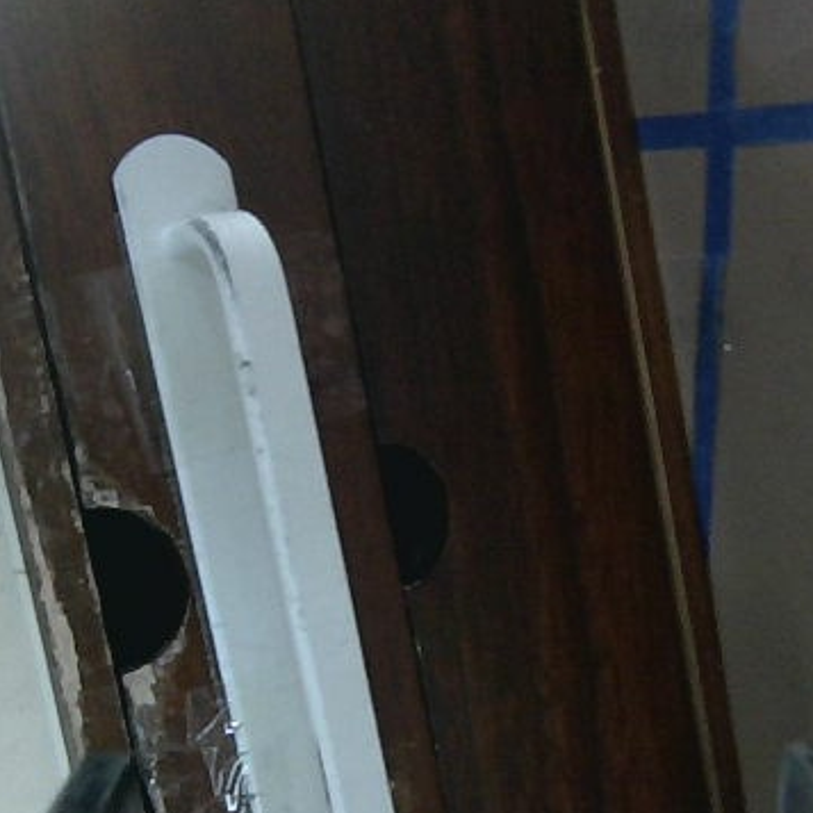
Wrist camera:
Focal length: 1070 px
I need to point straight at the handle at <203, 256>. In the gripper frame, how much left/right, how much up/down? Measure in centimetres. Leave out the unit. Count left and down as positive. (5.3, -7.4)
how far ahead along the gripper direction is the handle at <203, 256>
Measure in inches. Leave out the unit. 3.8
